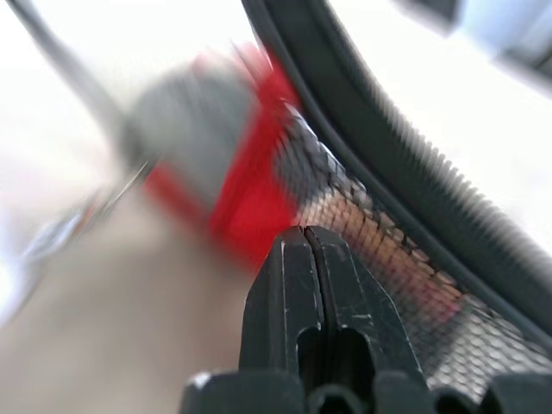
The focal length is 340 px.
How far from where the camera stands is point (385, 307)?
66 millimetres

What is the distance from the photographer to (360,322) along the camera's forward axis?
0.202 ft

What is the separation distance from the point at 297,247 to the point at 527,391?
0.045 meters

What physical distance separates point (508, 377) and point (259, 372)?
0.124ft

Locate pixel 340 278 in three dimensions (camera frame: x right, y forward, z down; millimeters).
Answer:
(13, 69, 14)

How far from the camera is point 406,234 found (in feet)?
0.276

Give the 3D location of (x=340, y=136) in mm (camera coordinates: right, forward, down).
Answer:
(16, 83, -17)

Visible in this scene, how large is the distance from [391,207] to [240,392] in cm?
5.5

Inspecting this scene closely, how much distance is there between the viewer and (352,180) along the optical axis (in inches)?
3.43

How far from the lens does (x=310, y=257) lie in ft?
0.239

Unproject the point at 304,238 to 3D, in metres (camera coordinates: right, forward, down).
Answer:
(0.006, 0.079, 0.007)

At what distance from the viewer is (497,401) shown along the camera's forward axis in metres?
0.049

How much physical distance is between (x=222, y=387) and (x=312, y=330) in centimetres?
1.9

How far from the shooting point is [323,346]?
0.063 metres

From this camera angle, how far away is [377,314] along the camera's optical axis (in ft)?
0.210

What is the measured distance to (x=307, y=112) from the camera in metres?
0.084
